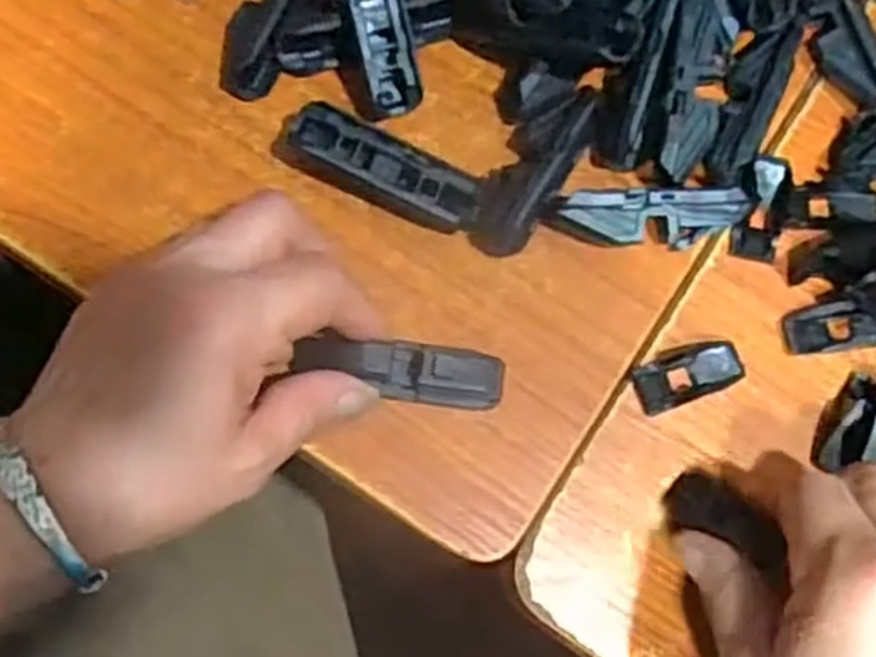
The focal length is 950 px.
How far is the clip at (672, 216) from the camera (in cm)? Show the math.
Edges: (547, 215), (748, 215)
Real size ≈ 7.7 cm
Size in the image = 748 − 547 = 201 px
Depth = focal length × real size ÷ size in the image = 950 × 7.7 ÷ 201 = 36.4 cm
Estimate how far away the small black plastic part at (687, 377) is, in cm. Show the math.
Edges: (634, 393), (738, 353)
Real size ≈ 4.2 cm
Size in the image = √((738 − 634)² + (393 − 353)²) = 111 px
Depth = focal length × real size ÷ size in the image = 950 × 4.2 ÷ 111 = 35.9 cm
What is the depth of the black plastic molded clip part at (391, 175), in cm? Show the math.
Edges: (283, 122), (475, 219)
Real size ≈ 8.1 cm
Size in the image = √((475 − 283)² + (219 − 122)²) = 215 px
Depth = focal length × real size ÷ size in the image = 950 × 8.1 ÷ 215 = 35.8 cm
